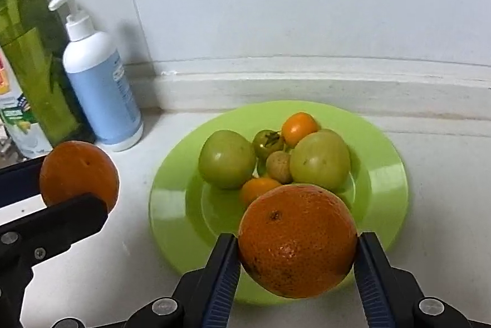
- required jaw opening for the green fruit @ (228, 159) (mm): 47
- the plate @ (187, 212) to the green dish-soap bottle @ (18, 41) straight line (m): 0.243
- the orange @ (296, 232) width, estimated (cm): 3.9
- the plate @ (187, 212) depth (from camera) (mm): 277
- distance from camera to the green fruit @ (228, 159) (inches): 10.9
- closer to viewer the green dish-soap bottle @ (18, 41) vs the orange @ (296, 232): orange
